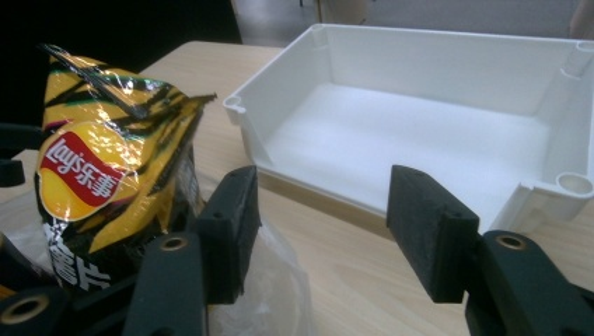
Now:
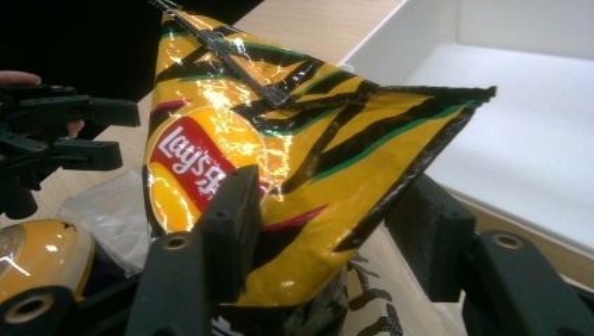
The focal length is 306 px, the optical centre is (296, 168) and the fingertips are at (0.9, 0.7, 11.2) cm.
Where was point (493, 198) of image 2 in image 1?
[334, 188]
